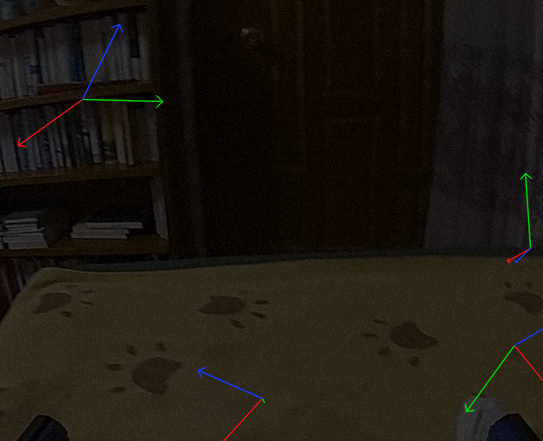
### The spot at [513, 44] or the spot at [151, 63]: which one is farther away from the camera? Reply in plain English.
That would be the spot at [151, 63].

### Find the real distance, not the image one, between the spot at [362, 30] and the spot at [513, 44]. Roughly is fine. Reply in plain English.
roughly 0.5 metres

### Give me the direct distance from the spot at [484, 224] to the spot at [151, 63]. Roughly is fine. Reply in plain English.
1.1 metres

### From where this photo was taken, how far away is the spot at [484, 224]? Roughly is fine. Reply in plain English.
About 1.4 metres.

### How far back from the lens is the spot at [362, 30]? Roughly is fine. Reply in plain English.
It's about 1.6 metres away.

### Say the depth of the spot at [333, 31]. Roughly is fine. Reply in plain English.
About 1.6 metres from the camera.

